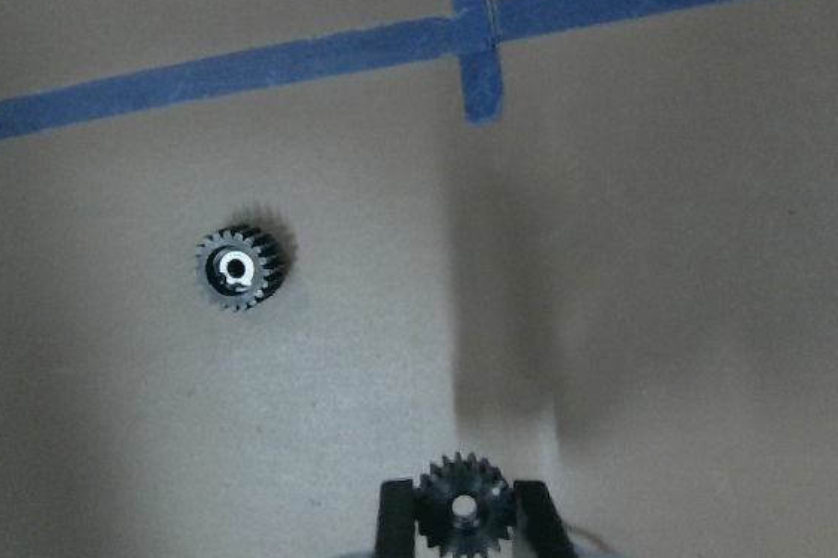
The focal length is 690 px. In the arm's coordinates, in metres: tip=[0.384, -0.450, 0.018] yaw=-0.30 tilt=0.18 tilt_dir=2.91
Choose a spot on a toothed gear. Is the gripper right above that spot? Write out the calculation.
Toothed gear: pixel (463, 497)
Spot straight below the gripper: (463, 524)
Offset right in the picture ≈ 0.001 m
Offset up in the picture ≈ 0.008 m
Picture right, in the arm's axes = (cos(yaw), sin(yaw)) = (cos(-0.30), sin(-0.30)) = (0.955, -0.296)
Picture up, in the arm's axes = (-sin(yaw), cos(yaw)) = (0.296, 0.955)
Move = offset right * picture right + offset up * picture up = 0.001 * (0.955, -0.296) + 0.008 * (0.296, 0.955) = (0.003, 0.007) m
Target = tip + move = (0.384, -0.450) + (0.003, 0.007) = (0.387, -0.443) m
Distance to move = sqrt(0.003^2 + 0.007^2) = 0.008 m
Lined up (within 0.02 m)? 0.008 < 0.02, so yes
